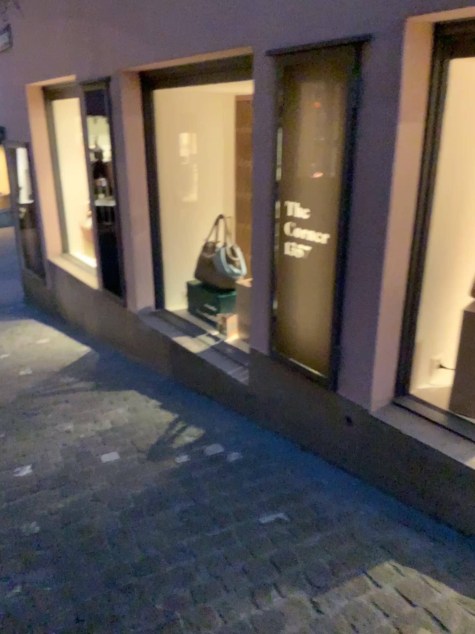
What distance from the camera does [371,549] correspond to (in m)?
1.89

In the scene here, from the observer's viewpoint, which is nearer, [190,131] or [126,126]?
[126,126]

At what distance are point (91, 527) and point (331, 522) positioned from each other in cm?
96

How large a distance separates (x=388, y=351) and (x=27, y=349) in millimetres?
3574

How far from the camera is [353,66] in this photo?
1921mm

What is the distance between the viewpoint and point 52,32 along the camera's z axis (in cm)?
408

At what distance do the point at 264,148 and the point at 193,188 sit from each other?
183 centimetres

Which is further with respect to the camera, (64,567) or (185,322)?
(185,322)

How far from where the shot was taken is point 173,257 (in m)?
4.22

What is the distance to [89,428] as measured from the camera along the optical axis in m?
3.05

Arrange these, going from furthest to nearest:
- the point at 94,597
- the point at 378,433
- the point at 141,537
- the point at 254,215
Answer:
the point at 254,215, the point at 378,433, the point at 141,537, the point at 94,597

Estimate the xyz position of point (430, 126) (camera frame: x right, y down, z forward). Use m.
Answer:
(0.75, -0.71, 2.06)

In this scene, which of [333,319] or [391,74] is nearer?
[391,74]

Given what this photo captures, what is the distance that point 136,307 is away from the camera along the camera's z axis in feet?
13.3

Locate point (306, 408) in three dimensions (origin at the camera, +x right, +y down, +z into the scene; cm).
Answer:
(34, 48, 257)

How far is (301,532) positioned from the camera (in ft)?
6.57

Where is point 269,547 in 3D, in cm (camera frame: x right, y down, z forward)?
(12, 87, 193)

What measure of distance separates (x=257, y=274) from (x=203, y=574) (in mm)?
1399

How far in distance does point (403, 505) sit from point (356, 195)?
1251 mm

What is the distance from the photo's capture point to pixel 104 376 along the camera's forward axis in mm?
3908

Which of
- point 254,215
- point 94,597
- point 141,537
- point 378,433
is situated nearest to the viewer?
point 94,597

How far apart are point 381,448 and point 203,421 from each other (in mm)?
1141

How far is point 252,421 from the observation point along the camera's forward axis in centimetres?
297
